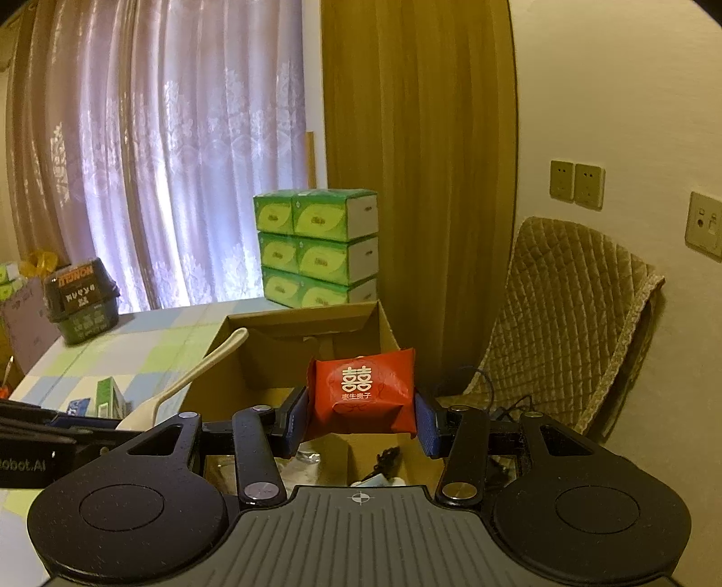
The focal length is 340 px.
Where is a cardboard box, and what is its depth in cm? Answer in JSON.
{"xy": [271, 361], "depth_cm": 47.6}
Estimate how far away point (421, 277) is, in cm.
86.7
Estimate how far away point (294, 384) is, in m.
0.50
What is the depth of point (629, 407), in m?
0.50
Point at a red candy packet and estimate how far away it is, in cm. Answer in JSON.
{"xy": [364, 394], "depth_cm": 13.5}
